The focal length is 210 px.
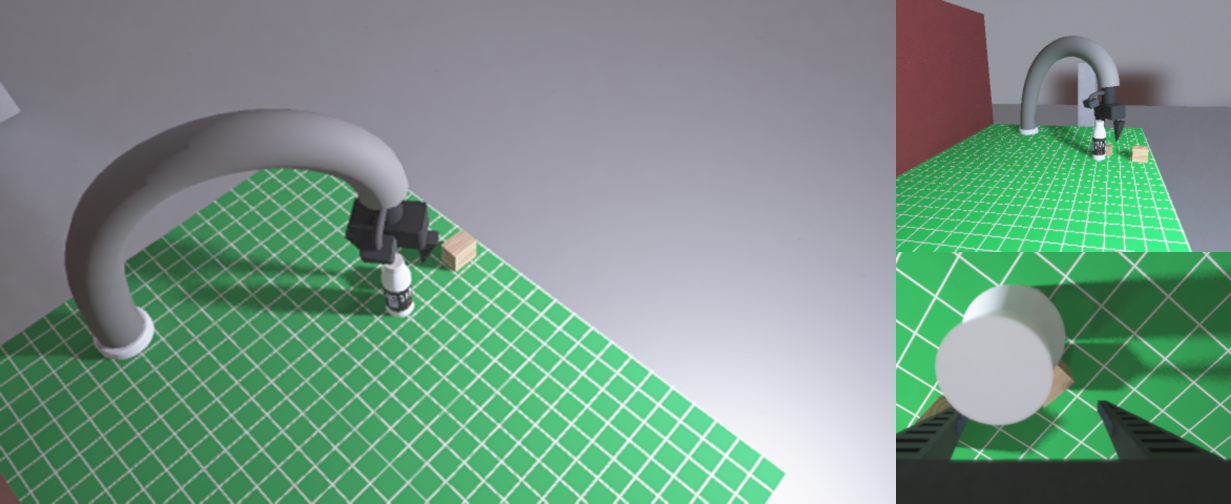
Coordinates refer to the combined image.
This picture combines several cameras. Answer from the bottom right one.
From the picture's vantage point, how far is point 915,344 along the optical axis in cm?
16.8

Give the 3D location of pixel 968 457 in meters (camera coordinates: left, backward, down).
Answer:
(0.103, -0.222, 0.084)

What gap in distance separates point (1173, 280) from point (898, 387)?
0.847 ft

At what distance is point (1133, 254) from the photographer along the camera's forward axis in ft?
0.53

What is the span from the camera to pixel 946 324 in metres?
0.16

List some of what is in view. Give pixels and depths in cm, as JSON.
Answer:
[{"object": "bottle", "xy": [1001, 355], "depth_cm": 5.0}]

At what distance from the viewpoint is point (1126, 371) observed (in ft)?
0.66

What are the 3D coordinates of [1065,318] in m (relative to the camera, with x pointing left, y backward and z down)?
(0.000, -0.174, -0.051)

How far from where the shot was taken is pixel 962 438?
212mm

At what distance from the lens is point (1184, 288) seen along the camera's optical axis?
0.577ft

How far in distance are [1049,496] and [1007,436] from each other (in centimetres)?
18.6

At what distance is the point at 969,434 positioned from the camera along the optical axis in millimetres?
211

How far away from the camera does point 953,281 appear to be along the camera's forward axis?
0.15 m
